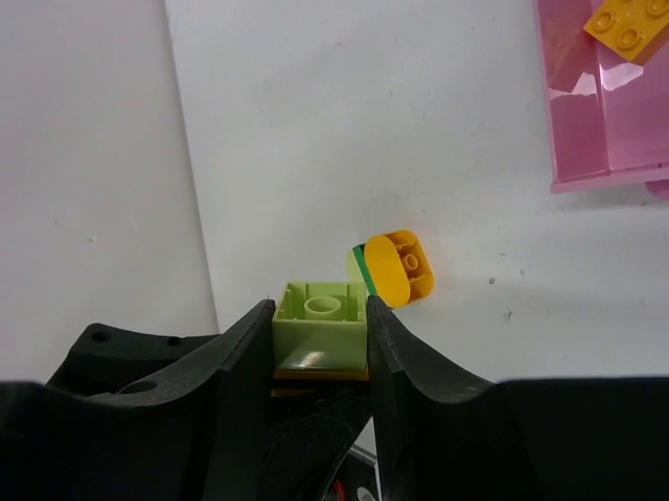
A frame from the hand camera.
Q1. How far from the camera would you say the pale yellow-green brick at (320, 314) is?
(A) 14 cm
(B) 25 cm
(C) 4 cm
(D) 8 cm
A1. A

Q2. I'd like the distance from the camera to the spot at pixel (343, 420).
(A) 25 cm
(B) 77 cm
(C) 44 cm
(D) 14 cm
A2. D

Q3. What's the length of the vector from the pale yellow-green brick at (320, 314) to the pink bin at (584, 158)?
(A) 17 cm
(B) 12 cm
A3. A

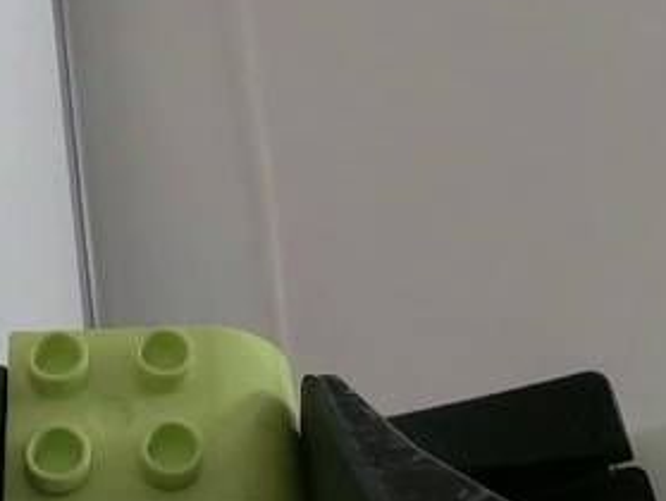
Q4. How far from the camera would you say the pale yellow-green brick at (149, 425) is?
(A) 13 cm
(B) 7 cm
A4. A

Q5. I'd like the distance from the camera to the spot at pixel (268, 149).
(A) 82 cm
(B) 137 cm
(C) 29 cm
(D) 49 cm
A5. A

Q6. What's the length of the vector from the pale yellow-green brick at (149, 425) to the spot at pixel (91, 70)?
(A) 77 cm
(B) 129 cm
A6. A

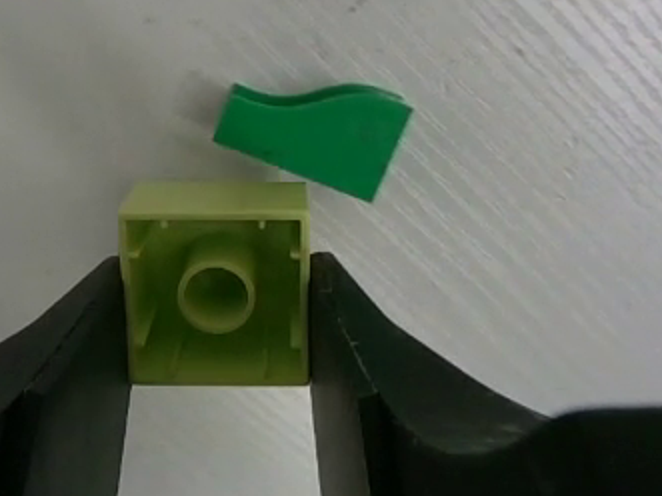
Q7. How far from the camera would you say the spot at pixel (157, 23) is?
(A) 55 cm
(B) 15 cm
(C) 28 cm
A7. B

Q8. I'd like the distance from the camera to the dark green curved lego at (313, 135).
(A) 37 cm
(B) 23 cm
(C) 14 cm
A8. C

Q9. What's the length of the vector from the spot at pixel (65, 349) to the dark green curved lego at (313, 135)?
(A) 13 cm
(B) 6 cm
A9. B

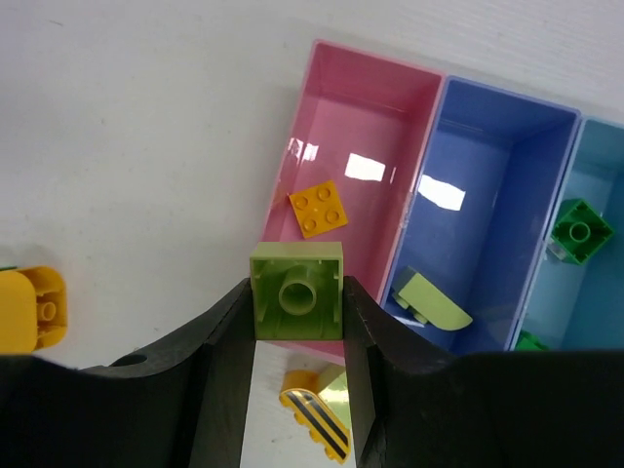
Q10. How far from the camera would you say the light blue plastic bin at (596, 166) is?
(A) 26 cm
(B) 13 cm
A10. A

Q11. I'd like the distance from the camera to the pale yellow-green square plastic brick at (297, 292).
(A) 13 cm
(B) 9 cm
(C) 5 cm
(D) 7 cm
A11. A

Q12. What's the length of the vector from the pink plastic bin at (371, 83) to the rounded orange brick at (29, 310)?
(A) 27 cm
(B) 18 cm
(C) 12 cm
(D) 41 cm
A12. A

